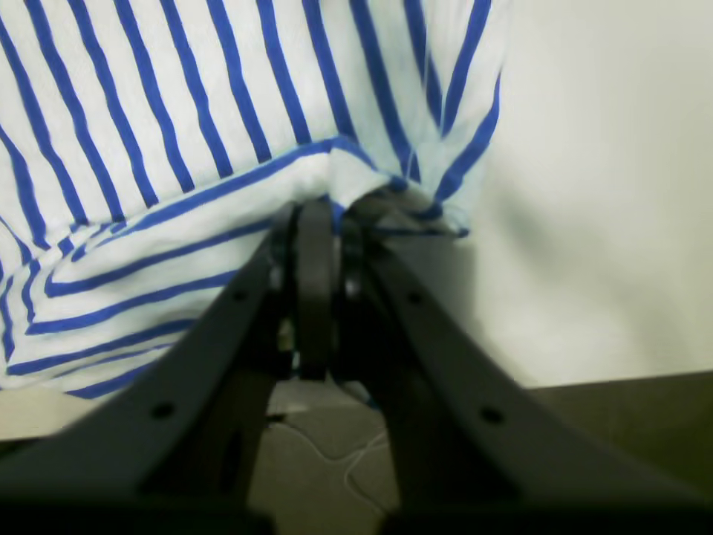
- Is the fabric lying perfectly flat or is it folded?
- It is folded over on itself.
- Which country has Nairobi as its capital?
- Kenya
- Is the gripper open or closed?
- The gripper looks closed, with its fingers together at the edge of the fabric.
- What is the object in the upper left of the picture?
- A striped cloth
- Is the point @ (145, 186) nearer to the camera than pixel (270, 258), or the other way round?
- Pixel (270, 258) is closer.
